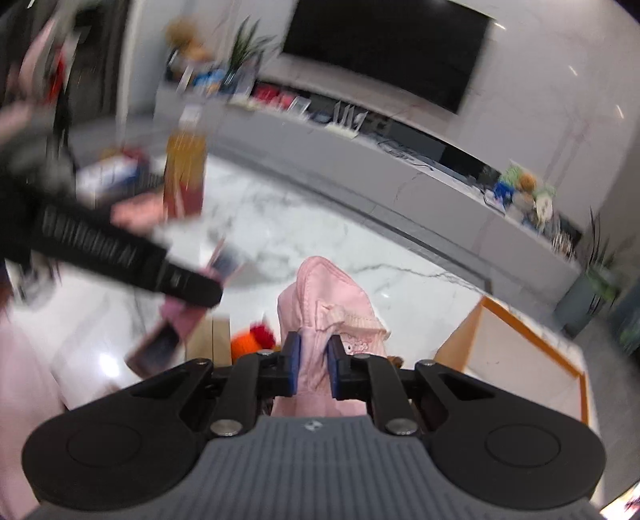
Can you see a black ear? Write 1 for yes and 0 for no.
0
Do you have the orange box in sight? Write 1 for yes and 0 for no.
1
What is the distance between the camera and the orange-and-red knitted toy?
Approx. 29.4 centimetres.
